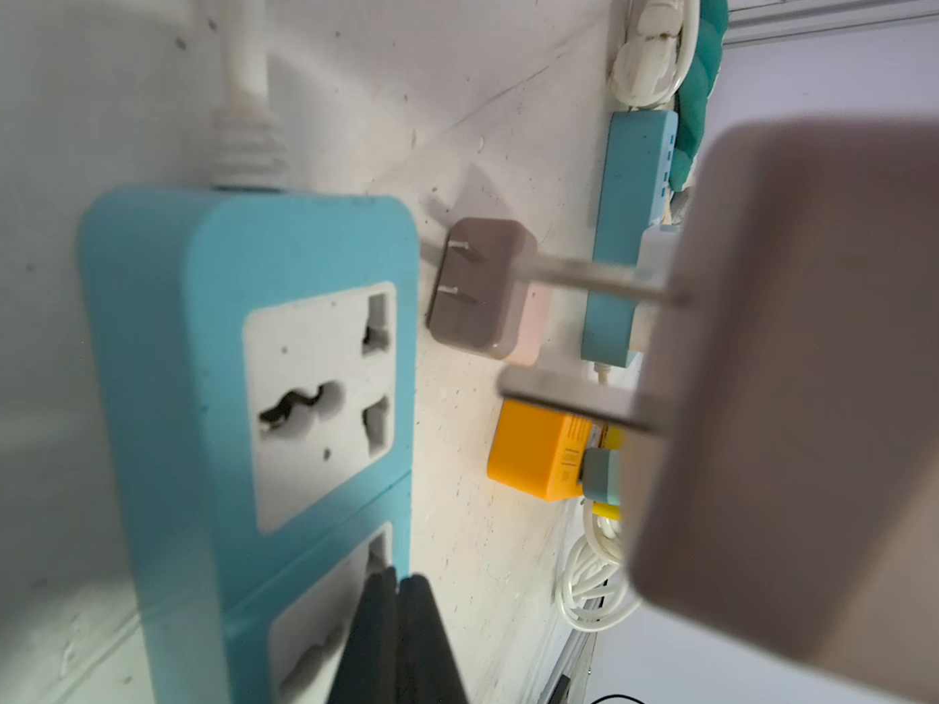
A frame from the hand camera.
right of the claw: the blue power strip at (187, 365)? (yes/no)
no
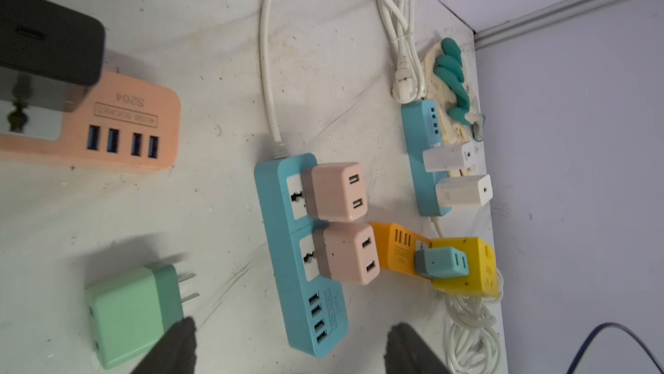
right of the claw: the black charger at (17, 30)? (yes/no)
no
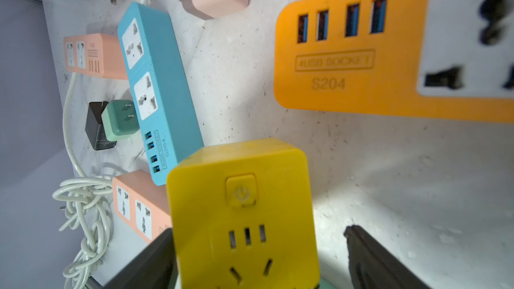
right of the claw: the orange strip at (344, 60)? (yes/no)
yes
